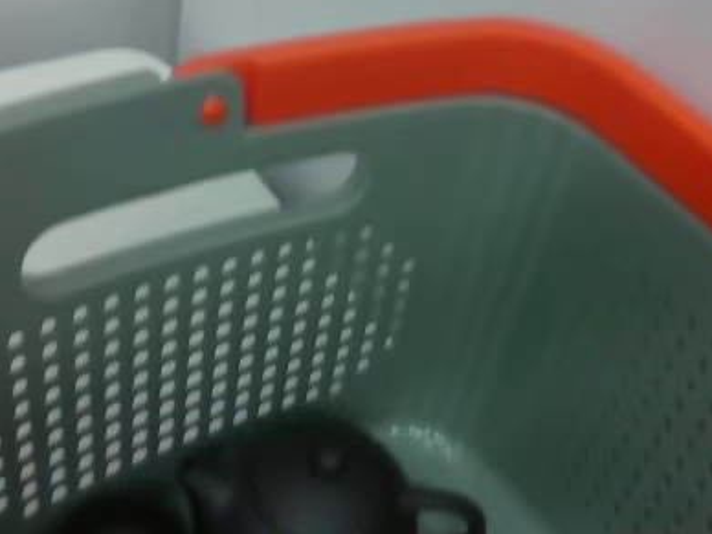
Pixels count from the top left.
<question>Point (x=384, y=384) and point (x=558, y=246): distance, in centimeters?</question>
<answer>Somewhere around 10 centimeters.</answer>
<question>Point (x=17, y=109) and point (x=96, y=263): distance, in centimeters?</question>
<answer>Somewhere around 7 centimeters.</answer>
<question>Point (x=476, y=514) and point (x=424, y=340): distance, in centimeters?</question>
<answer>Somewhere around 7 centimeters.</answer>
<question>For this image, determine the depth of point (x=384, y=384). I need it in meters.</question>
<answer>Approximately 0.46 meters.</answer>
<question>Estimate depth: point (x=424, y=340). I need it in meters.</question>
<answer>The camera is 0.45 meters from point (x=424, y=340).</answer>
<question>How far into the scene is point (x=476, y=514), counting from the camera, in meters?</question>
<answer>Roughly 0.43 meters.</answer>
